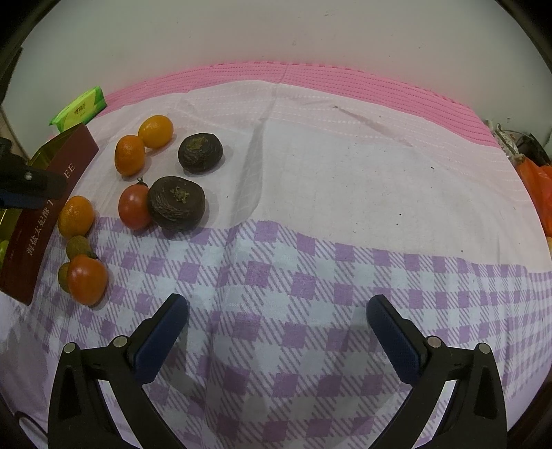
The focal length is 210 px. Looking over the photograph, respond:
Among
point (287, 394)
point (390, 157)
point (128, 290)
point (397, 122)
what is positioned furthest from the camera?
point (397, 122)

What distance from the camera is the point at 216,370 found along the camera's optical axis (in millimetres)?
86

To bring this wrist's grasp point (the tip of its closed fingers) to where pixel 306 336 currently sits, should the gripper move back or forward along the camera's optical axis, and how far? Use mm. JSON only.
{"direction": "back", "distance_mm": 29}

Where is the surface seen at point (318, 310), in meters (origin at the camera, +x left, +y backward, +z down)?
(-0.022, -0.108, 0.041)

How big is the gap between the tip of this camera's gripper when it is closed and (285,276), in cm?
2.6

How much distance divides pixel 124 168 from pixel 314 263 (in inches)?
6.99

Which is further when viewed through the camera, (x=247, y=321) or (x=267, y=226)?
(x=267, y=226)

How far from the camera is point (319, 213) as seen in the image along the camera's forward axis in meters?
0.139

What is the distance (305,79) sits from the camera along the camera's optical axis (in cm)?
27.1

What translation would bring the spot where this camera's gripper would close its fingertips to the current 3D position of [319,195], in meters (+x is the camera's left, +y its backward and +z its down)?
(-0.029, -0.017, -0.064)

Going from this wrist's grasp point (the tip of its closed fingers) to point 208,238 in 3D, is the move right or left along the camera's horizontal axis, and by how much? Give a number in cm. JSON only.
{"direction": "left", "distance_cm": 4.5}

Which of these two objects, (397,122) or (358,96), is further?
(358,96)

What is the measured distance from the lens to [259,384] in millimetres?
83

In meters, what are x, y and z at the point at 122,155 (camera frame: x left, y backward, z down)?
(0.136, -0.141, -0.069)

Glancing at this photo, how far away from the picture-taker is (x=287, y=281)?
0.108 meters

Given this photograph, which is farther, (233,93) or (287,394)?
(233,93)

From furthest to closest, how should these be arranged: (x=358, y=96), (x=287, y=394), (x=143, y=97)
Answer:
(x=143, y=97)
(x=358, y=96)
(x=287, y=394)

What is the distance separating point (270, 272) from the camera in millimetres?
107

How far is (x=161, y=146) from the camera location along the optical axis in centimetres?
18.4

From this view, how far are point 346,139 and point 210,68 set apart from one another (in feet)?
1.133

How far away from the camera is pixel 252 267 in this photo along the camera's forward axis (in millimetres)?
108

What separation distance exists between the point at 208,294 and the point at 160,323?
1.60 inches

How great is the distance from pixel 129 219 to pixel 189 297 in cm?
6.8

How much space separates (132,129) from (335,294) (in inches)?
12.02

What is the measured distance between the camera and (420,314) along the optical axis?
0.344ft

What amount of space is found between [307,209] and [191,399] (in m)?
0.137

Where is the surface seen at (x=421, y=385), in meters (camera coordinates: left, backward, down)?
(-0.043, -0.040, 0.045)
